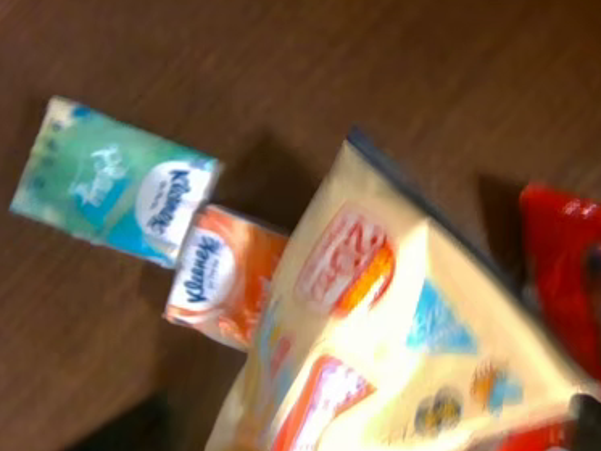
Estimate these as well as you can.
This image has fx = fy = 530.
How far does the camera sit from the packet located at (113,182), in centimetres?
22
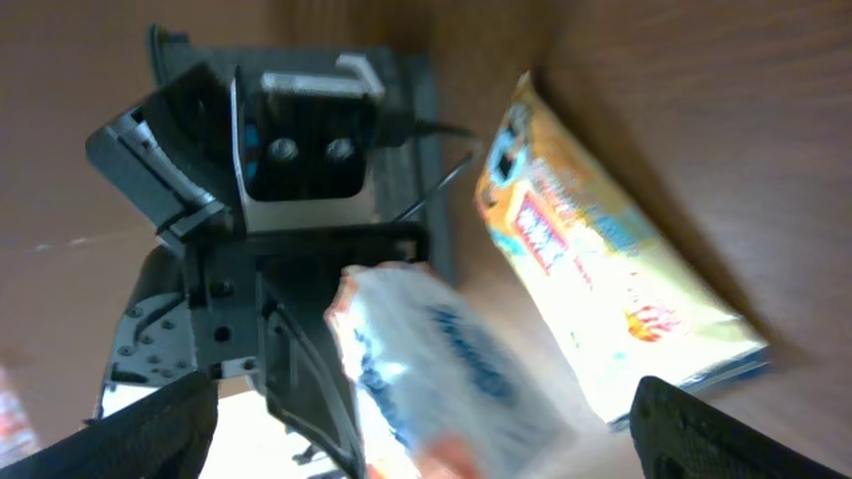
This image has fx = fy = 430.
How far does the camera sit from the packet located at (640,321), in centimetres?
24
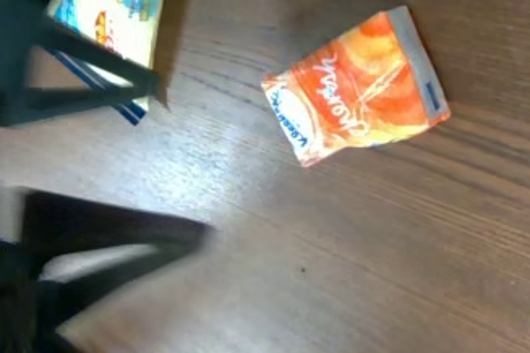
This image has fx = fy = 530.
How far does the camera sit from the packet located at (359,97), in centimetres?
22
